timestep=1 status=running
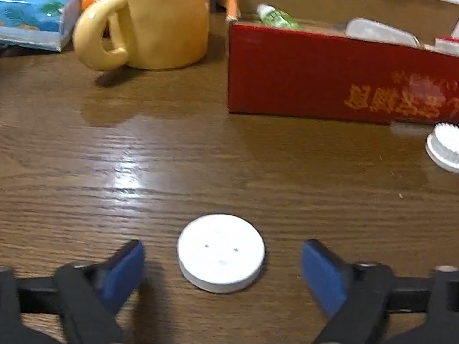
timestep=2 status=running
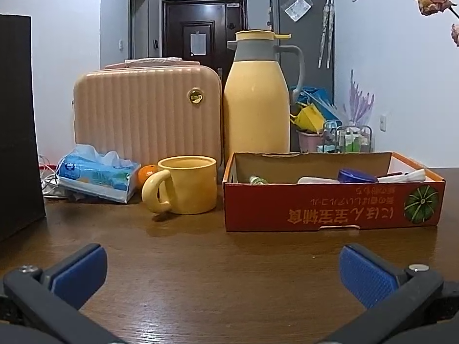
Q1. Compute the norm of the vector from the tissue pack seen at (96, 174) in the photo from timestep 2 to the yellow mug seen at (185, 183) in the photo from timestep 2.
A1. 16.9 cm.

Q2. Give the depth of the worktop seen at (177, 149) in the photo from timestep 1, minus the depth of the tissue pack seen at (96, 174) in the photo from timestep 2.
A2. -37.0 cm.

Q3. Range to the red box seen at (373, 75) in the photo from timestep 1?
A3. 23.8 cm.

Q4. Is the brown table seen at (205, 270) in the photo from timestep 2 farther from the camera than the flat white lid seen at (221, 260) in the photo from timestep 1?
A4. Yes.

